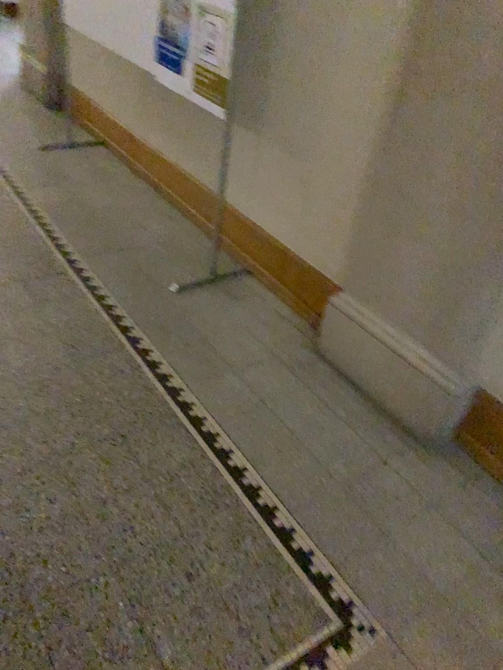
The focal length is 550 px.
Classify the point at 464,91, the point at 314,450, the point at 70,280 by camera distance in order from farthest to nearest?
the point at 70,280, the point at 314,450, the point at 464,91

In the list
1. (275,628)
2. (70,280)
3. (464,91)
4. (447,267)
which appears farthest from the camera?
(70,280)

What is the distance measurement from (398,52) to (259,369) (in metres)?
1.15

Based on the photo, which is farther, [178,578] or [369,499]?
[369,499]

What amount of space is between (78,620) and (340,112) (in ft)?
5.84

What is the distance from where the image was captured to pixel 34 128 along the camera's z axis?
3879 mm

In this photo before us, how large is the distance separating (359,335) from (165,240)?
1229 mm

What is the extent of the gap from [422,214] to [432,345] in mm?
426

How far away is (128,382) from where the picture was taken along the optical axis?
1943 mm

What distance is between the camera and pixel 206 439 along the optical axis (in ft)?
5.85

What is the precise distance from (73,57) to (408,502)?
12.0 feet

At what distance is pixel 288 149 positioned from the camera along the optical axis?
2.30 meters

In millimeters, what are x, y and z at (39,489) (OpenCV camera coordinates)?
(-590, 452, 1549)

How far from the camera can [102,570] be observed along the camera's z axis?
54.4 inches

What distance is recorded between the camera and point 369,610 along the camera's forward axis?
1395 millimetres

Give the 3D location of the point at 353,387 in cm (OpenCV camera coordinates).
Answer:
(39, 22, 209)

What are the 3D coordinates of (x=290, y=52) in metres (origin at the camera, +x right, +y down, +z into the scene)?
(0.16, -1.06, 2.14)

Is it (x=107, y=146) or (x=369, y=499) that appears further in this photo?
(x=107, y=146)

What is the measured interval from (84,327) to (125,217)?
38.9 inches

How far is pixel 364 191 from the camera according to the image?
1.91 meters

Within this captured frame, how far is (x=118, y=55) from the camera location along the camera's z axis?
2762 mm

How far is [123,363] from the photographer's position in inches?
79.4

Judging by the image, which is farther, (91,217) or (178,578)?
(91,217)
